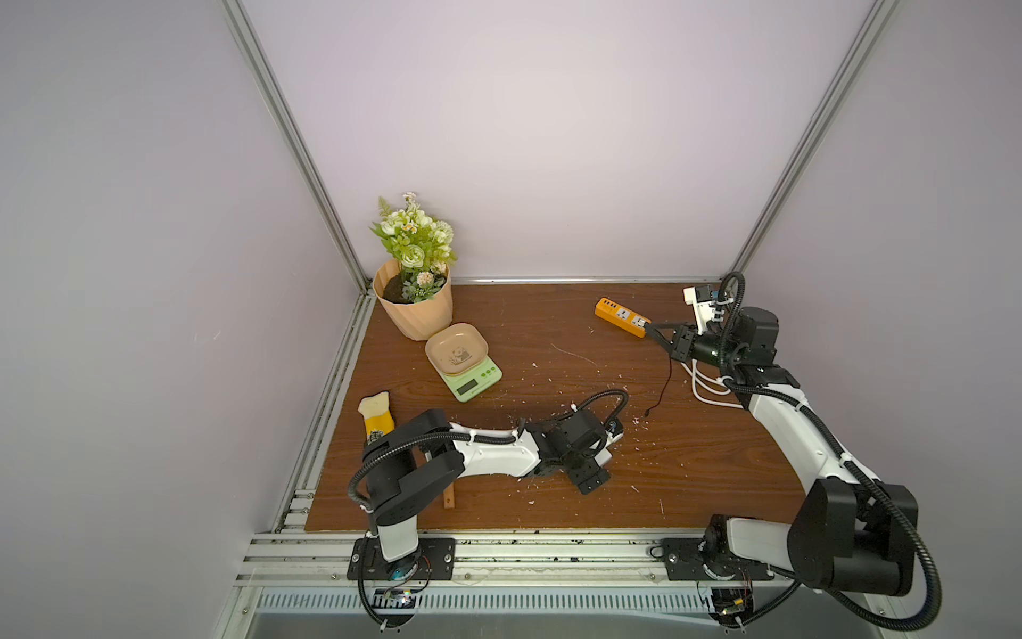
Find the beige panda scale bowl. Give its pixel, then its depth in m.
(456, 347), 1.029 m
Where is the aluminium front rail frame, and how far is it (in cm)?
(484, 558), 76.6 cm
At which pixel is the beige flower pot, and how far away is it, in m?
(432, 318), 0.992 m
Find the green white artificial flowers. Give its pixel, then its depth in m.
(422, 245), 0.940 m
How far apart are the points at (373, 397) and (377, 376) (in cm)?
8.3
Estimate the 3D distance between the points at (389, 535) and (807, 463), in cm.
57.1
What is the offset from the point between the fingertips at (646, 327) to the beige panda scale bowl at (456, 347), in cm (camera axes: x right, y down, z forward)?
-43.1, 6.1, 23.6
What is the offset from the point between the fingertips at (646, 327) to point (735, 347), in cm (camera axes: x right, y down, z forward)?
9.8, 2.9, -15.5
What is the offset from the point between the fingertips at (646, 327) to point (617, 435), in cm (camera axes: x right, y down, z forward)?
-6.5, 21.5, -2.0
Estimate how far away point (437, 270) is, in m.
1.029
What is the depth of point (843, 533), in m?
0.408
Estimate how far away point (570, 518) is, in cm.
80.0
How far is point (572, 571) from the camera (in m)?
0.740
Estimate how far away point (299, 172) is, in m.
0.940
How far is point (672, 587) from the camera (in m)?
0.729
